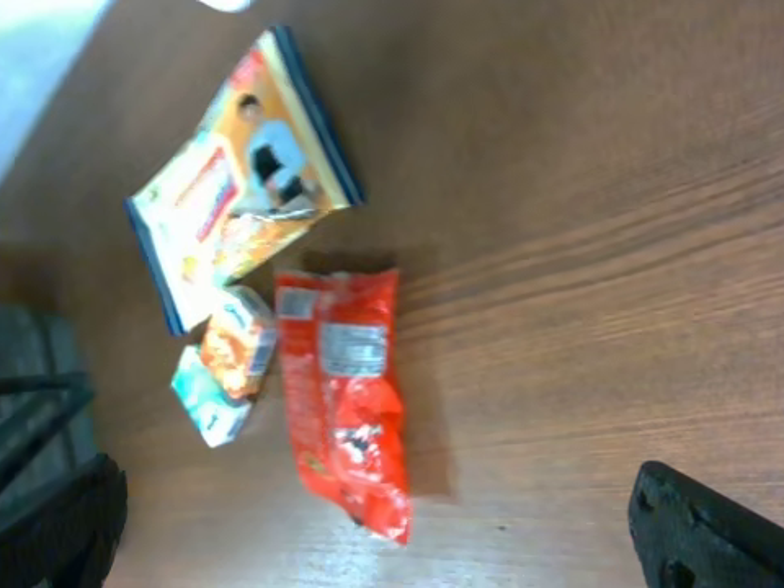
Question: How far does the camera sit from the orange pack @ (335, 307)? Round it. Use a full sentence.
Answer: From the lens, the orange pack @ (335, 307) is about 33 cm away.

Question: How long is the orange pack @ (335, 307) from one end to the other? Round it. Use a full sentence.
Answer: End to end, the orange pack @ (335, 307) spans about 16 cm.

